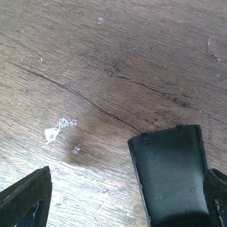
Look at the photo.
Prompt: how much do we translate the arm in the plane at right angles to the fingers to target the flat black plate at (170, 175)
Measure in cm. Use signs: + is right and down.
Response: +1.9, +0.0

